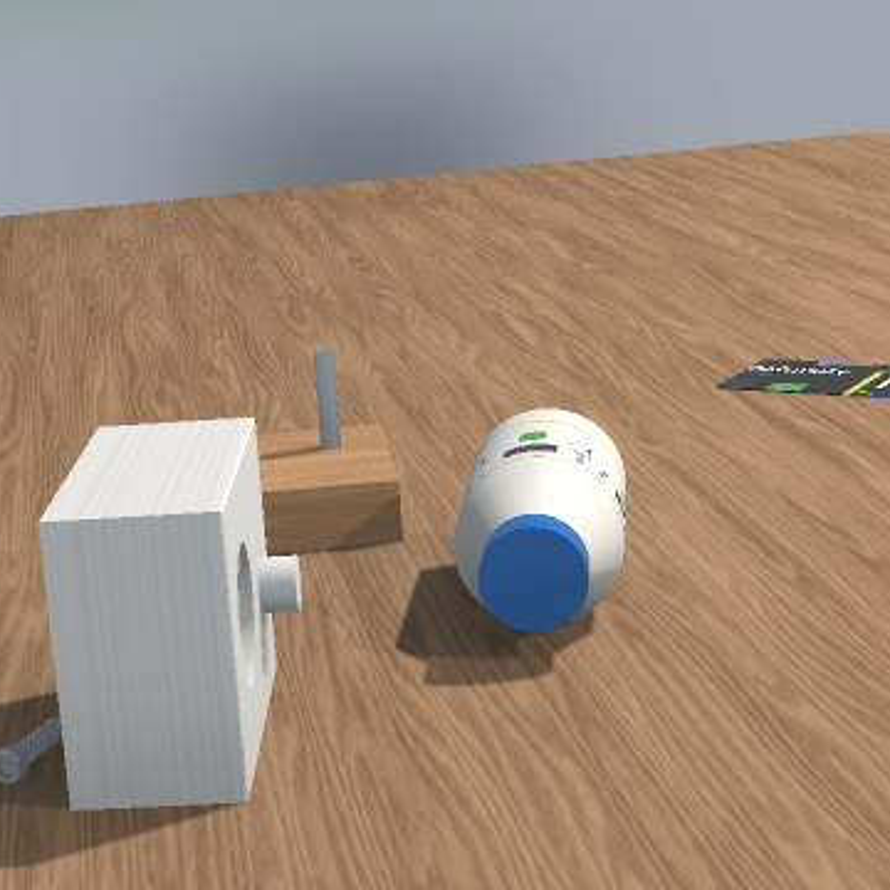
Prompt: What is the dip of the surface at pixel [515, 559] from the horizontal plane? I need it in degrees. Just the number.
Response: 90

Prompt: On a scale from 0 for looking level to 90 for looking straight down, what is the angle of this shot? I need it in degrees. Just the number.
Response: 14

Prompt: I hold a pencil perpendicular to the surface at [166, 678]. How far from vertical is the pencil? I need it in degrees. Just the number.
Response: 90

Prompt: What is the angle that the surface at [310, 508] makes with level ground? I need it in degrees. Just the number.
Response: 90

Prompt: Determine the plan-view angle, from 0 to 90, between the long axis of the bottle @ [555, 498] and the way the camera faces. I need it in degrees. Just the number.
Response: 6

